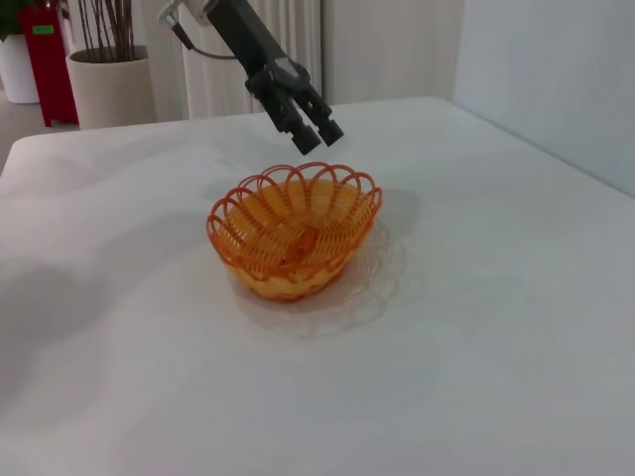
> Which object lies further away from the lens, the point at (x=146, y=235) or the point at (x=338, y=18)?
The point at (x=338, y=18) is the farther one.
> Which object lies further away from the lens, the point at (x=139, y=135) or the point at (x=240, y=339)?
The point at (x=139, y=135) is the farther one.
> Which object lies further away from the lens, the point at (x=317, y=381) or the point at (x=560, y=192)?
The point at (x=560, y=192) is the farther one.
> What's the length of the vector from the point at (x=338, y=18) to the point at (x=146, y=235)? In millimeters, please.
1403 millimeters or so.
